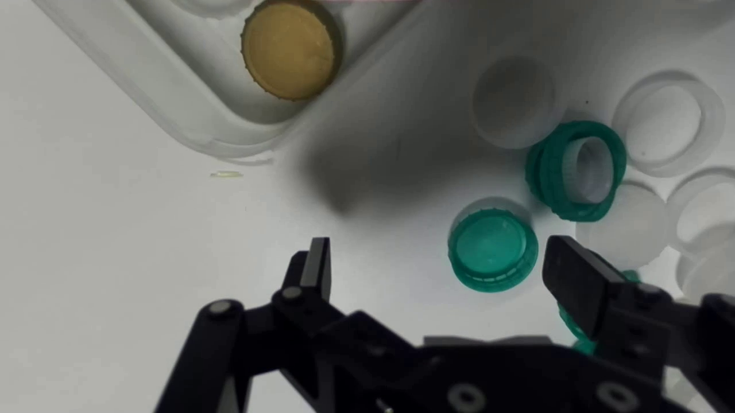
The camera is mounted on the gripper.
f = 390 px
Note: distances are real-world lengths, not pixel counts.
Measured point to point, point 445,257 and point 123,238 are 16 centimetres apart.
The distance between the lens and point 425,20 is 16 centimetres.
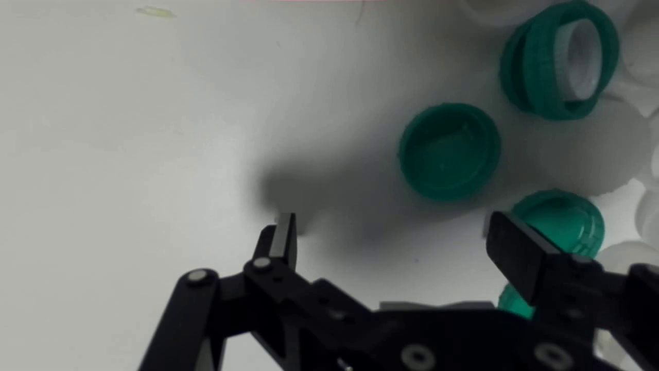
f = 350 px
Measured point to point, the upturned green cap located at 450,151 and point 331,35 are 7 centimetres apart.
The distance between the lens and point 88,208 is 16 centimetres.
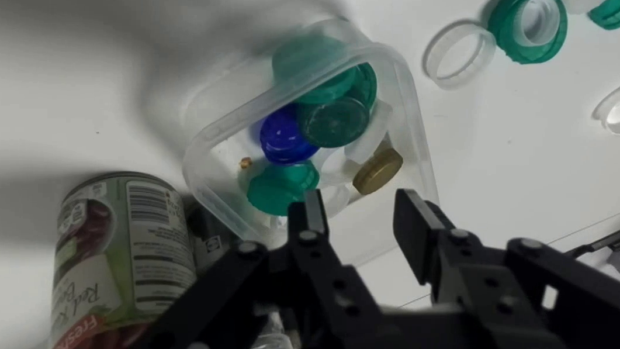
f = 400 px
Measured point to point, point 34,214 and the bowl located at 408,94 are 23 centimetres apart.
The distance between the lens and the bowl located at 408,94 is 25 centimetres.
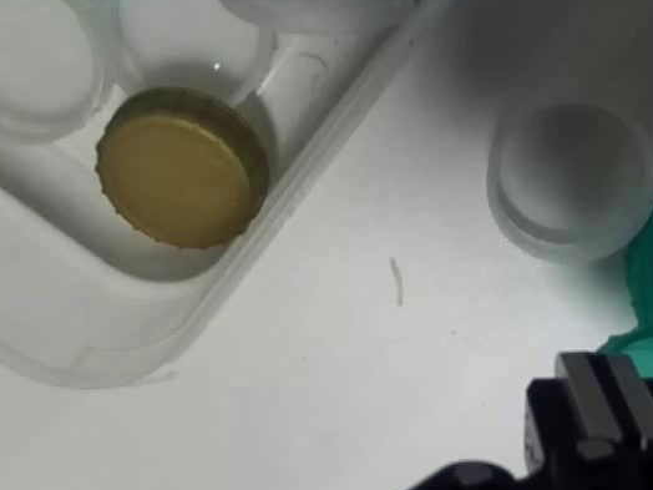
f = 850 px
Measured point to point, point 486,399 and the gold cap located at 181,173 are 10 centimetres apart.
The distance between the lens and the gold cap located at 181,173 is 20 centimetres.
